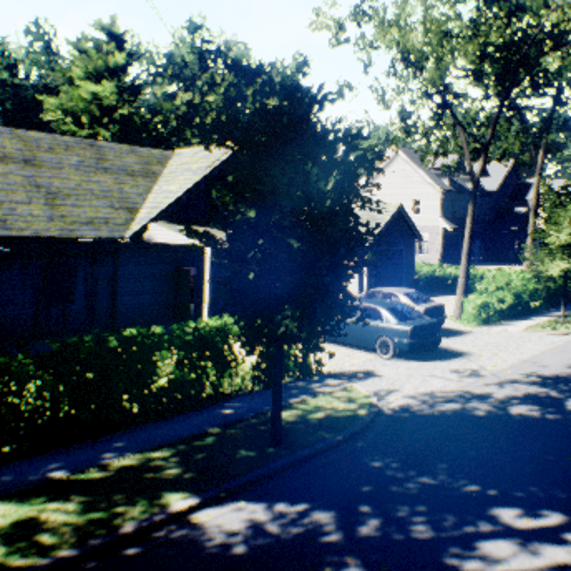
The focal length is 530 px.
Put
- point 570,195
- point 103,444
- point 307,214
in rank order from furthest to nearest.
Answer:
1. point 570,195
2. point 103,444
3. point 307,214

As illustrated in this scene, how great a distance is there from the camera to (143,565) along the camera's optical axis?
22.9ft

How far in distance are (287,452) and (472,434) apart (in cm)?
370

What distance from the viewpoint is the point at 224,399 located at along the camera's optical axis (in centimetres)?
1265

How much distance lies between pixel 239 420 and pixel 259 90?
2934 inches

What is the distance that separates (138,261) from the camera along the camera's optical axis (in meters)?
22.0

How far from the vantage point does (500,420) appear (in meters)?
11.1

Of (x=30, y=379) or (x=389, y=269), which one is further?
(x=389, y=269)

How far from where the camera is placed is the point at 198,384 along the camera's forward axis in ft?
39.1

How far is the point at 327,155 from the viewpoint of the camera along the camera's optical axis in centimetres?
918

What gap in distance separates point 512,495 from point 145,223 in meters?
17.0

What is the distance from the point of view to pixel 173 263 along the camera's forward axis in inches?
909

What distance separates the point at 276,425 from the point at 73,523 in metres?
3.38

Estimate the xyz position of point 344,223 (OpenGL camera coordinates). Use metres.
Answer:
(0.95, 1.00, -8.29)

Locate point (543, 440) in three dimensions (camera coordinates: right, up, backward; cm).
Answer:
(500, -298, -1006)

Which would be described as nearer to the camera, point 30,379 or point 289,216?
point 289,216

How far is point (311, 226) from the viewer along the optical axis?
831 centimetres

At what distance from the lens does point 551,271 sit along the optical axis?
835 inches

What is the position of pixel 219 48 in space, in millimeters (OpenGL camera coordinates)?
(-9647, 35490, -77982)

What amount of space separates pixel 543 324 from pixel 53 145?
22.0 meters

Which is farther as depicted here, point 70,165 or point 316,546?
point 70,165

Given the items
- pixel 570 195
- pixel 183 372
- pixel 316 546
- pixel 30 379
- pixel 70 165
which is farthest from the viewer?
pixel 70 165

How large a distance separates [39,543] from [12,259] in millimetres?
13773
